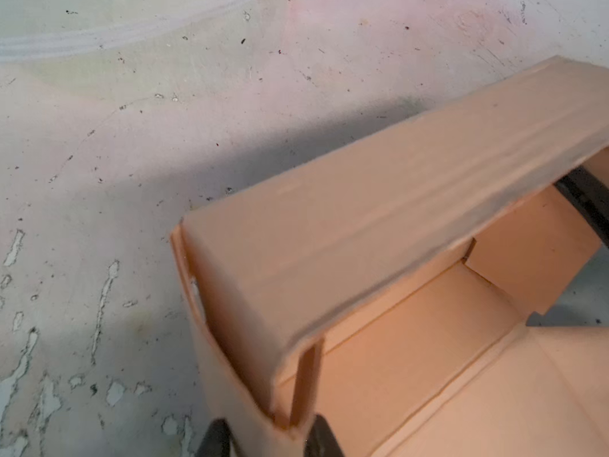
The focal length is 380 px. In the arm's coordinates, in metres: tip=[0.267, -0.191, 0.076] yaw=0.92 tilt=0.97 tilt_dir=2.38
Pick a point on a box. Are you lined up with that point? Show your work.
Box: at (418, 384)
Where the gripper would land, going straight down: (261, 433)
Offset right in the picture ~ 0.081 m
Offset up in the picture ~ 0.017 m
Picture right, in the arm's axes = (cos(yaw), sin(yaw)) = (cos(0.92), sin(0.92)) = (0.606, 0.796)
Picture up, in the arm's axes = (-sin(yaw), cos(yaw)) = (-0.796, 0.606)
Move = offset right * picture right + offset up * picture up = 0.081 * (0.606, 0.796) + 0.017 * (-0.796, 0.606) = (0.036, 0.075) m
New position = tip + move = (0.267, -0.191) + (0.036, 0.075) = (0.303, -0.116) m
Length of the move = sqrt(0.036**2 + 0.075**2) = 0.083 m
Lined up (within 0.02 m)? 0.083 >= 0.02, so no
